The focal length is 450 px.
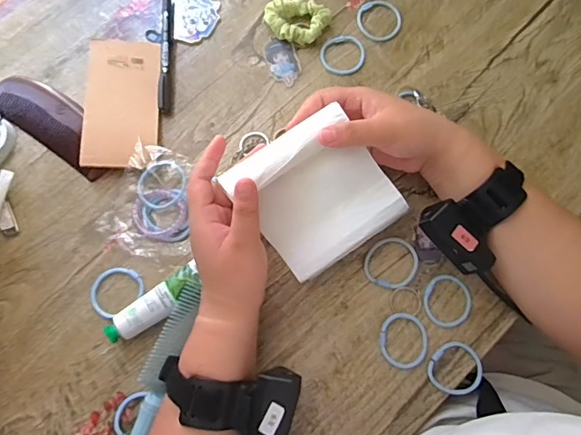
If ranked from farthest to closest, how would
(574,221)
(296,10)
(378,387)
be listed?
(296,10), (378,387), (574,221)

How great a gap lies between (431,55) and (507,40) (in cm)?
9.0

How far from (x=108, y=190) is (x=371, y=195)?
263mm

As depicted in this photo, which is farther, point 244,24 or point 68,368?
point 244,24

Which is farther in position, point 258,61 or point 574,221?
point 258,61

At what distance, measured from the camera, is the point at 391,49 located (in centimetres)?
48.5

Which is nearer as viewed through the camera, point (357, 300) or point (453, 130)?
point (453, 130)

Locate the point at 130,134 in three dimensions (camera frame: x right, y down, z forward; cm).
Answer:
(-15.9, -8.4, 45.9)

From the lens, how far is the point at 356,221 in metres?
0.40

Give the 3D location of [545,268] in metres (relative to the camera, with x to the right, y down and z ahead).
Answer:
(0.217, 0.044, 0.380)

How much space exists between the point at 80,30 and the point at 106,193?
0.19m

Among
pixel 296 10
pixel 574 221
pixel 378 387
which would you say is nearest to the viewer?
pixel 574 221

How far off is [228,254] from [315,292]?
111 millimetres

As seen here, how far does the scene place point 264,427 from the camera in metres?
0.36

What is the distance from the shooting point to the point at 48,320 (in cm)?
44.6

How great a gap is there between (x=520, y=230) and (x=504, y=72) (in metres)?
0.20

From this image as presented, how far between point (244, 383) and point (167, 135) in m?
0.26

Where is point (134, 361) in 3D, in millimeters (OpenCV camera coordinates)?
(-143, 132, 438)

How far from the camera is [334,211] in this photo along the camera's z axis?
15.96 inches

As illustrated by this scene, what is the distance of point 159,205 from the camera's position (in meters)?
0.45

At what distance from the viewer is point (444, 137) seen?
1.274 ft

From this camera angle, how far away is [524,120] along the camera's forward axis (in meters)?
0.47

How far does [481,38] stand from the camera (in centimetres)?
48.7
